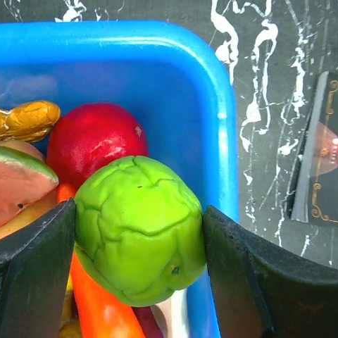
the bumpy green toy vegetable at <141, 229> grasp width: 60 mm
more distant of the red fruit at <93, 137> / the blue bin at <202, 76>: The red fruit
